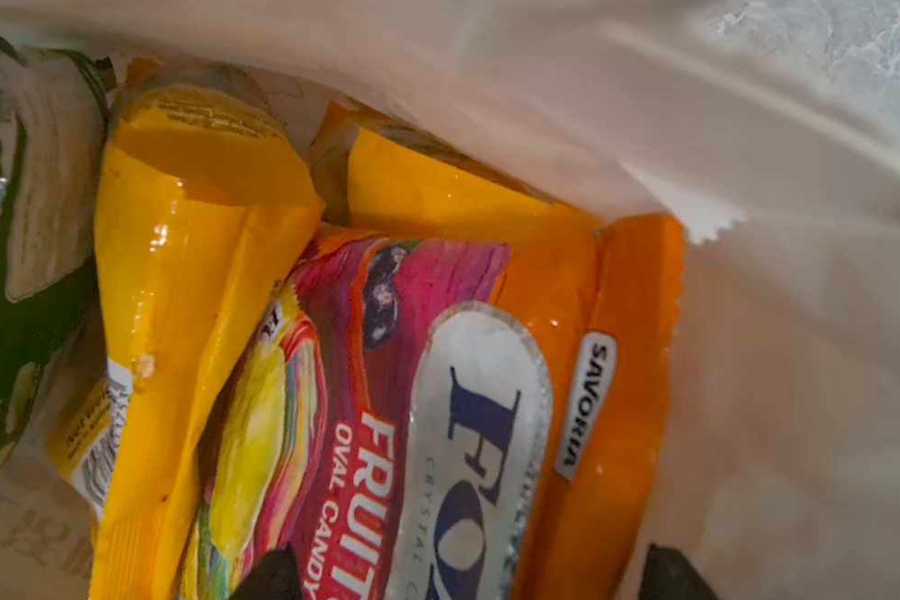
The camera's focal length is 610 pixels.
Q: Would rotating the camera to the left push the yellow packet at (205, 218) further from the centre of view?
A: no
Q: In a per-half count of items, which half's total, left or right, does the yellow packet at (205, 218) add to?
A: left
